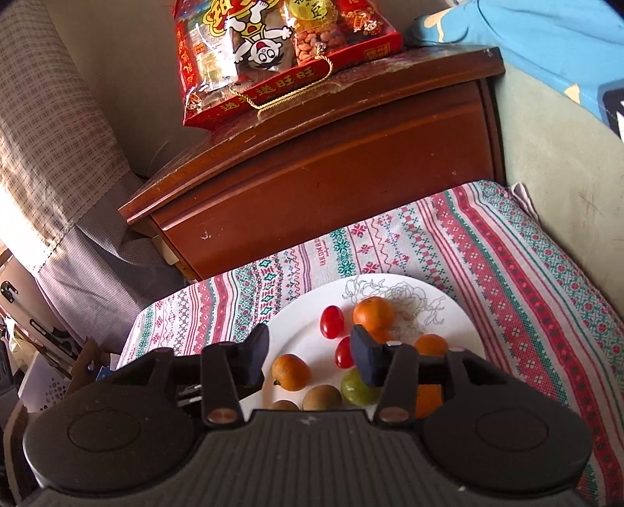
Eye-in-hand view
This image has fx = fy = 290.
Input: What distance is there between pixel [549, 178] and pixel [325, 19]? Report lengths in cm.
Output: Roughly 37.8cm in a straight line.
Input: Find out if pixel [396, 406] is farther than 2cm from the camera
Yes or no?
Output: Yes
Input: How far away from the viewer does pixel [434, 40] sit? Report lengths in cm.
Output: Around 30.4cm.
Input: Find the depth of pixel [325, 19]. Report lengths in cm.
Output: Pixel [325, 19] sits about 32.7cm away.
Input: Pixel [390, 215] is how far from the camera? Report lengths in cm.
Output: That's 32.0cm.
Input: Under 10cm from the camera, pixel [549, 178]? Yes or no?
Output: No
